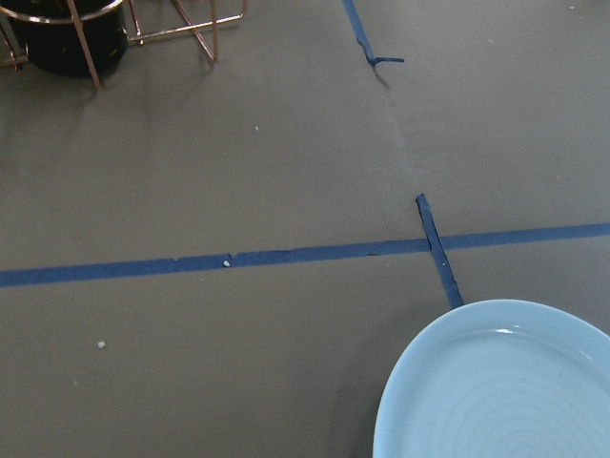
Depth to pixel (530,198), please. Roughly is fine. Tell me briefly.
Its depth is about 33 cm.
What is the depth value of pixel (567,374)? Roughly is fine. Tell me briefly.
26 cm, roughly.
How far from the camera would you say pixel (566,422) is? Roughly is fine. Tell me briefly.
It's roughly 25 cm from the lens.
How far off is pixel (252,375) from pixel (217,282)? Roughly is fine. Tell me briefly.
That's roughly 6 cm.
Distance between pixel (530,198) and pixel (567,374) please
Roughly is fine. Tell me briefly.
Approximately 13 cm.
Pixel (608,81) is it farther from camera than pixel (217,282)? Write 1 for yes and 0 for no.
1
